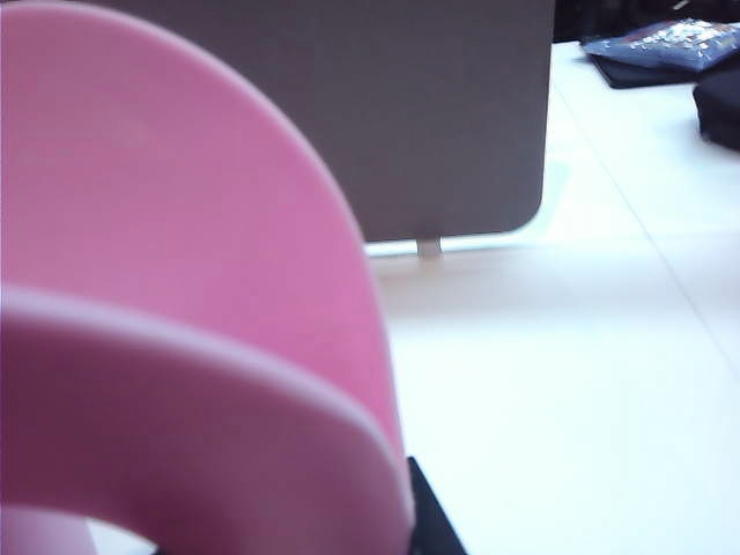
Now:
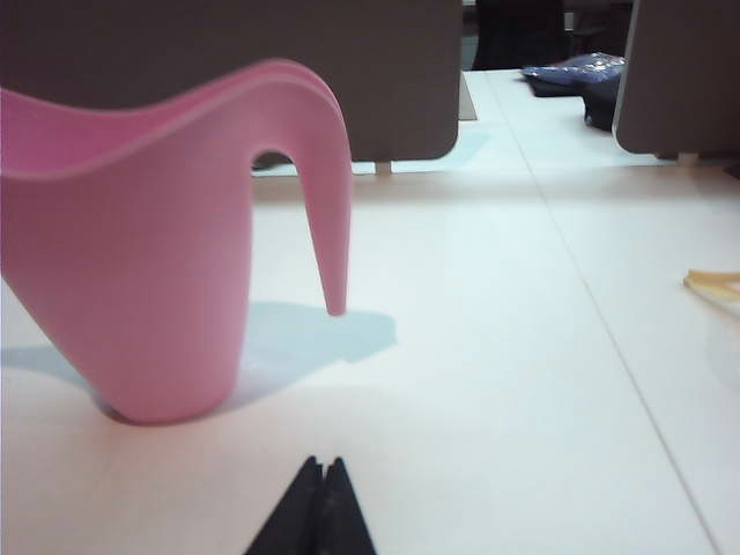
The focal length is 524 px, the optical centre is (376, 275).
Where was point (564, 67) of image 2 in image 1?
[645, 42]
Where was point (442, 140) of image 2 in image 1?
[521, 210]
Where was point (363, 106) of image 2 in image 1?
[399, 170]
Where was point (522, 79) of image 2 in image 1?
[584, 59]
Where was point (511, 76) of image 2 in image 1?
[569, 55]
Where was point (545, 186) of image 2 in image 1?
[686, 277]
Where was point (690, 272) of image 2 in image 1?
out of view
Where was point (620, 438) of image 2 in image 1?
out of view
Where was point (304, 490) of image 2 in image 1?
on the gripper
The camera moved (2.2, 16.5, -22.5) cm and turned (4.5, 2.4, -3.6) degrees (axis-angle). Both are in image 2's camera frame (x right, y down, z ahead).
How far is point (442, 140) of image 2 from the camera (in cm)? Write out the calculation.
Match in image 1: (521, 210)
Lens distortion: small
With the camera's turn undone = (521, 210) rotated by (-4.5, -2.4, 3.6) degrees = (499, 260)
Parallax in y = 260 - 140 = 120 px
Pixels from centre = 260 - 275 = -15 px
Depth = (focal length * move down - pixels from centre * move ahead) / parallax = (524 * 16.5 - (-15) * (-22.5)) / 120 = (8646 - 337.5) / 120 = 8308.5 / 120 = 69.2 cm
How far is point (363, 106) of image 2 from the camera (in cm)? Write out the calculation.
Match in image 1: (399, 170)
Lens distortion: small
With the camera's turn undone = (399, 170) rotated by (-4.5, -2.4, 3.6) degrees = (382, 213)
Parallax in y = 213 - 106 = 107 px
Pixels from centre = 213 - 275 = -62 px
Depth = (focal length * move down - pixels from centre * move ahead) / parallax = (524 * 16.5 - (-62) * (-22.5)) / 107 = (8646 - 1395) / 107 = 7251 / 107 = 67.8 cm
